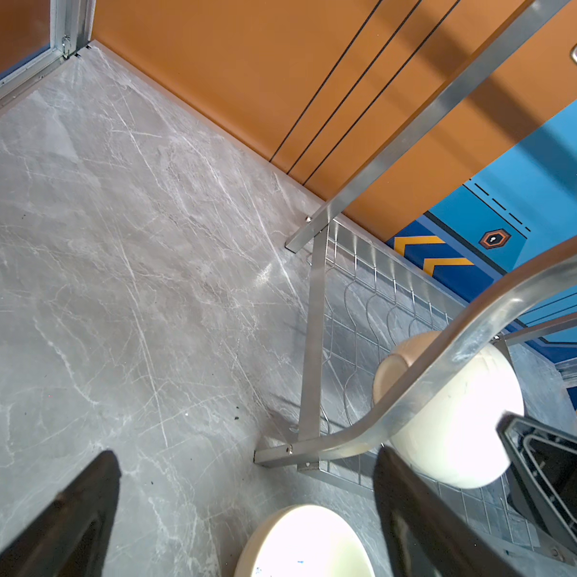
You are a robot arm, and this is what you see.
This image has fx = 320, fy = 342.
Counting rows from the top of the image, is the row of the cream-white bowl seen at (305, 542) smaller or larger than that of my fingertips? larger
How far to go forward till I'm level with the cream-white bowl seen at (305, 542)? 8.1 cm
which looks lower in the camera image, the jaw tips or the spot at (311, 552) the spot at (311, 552)
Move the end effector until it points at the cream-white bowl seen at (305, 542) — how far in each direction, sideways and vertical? 4.5 cm right and 20.2 cm down
